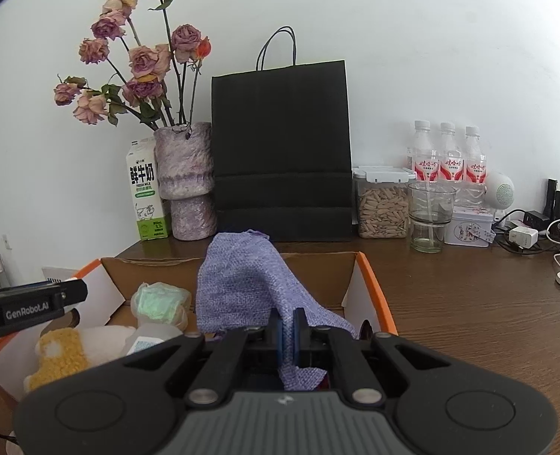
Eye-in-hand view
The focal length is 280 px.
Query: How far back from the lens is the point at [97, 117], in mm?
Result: 443 mm
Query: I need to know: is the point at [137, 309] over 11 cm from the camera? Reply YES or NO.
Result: YES
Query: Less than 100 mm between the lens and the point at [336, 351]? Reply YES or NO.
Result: YES
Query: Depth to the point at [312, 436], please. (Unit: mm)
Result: 41 mm
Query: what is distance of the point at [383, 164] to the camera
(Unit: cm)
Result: 56.9 cm
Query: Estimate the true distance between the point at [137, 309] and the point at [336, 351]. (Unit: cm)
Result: 23.3 cm
